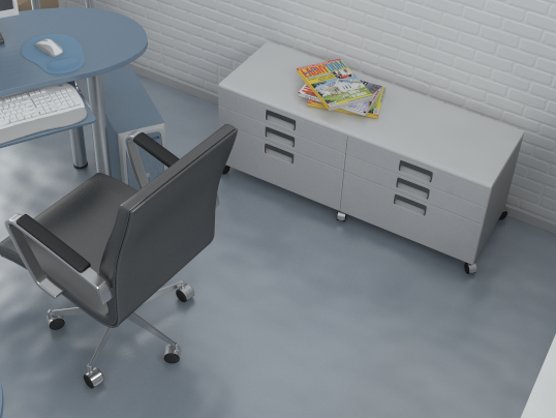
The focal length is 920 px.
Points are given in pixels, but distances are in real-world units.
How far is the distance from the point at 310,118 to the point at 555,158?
1046 mm

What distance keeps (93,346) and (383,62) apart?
167 cm

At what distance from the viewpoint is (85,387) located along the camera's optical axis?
332 centimetres

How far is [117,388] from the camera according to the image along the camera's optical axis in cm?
332

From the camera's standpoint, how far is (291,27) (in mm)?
4087

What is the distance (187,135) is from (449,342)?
1642 mm

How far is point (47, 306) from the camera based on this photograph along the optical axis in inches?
141

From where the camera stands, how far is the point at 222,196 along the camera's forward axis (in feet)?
13.4

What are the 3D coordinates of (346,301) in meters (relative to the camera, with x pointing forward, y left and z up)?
(3.64, -0.27, -0.36)

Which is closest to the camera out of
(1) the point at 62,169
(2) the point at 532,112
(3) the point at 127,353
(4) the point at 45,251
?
(4) the point at 45,251

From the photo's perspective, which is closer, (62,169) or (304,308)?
(304,308)

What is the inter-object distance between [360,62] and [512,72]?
2.30 feet

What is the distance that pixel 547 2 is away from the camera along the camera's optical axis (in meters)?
3.38

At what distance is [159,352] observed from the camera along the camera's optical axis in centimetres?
344

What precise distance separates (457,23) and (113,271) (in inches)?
68.2

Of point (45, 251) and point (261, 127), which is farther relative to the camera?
point (261, 127)

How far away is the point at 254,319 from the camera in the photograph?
3.56 meters

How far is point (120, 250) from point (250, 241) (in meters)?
1.18

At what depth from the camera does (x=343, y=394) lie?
131 inches

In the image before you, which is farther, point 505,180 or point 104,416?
point 505,180

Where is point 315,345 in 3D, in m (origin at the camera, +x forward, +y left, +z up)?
(3.48, -0.14, -0.51)

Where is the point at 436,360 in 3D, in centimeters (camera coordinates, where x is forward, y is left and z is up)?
(344, -59, -56)

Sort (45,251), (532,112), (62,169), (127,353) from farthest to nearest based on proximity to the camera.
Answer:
1. (62,169)
2. (532,112)
3. (127,353)
4. (45,251)
